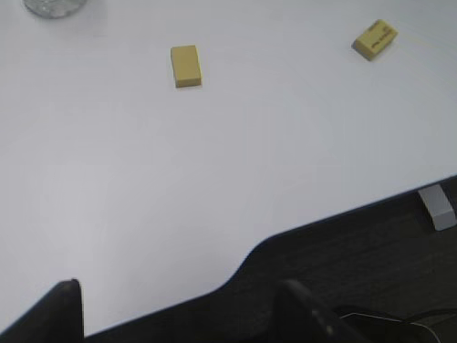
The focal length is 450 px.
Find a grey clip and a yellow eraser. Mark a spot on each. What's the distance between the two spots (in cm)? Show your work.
Grey clip: at (441, 209), depth ≈ 108.1 cm
Yellow eraser: at (185, 57), depth ≈ 37.3 cm
Gap in the image plane ≈ 65.6 cm
Depth gap = 108.1 - 37.3 = 70.8 cm
Total distance = sqrt(gap in the image plane^2 + depth gap^2) = sqrt(65.6^2 + 70.8^2) = 96.5 cm
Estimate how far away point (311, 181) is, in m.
0.350
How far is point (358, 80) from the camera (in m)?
0.383
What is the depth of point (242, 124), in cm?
36.6
